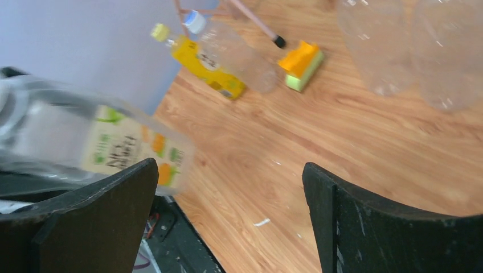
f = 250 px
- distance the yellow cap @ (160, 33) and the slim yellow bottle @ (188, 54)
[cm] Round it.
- Roughly 6 centimeters.
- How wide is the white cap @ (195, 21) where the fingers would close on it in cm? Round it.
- 3 centimeters or so.
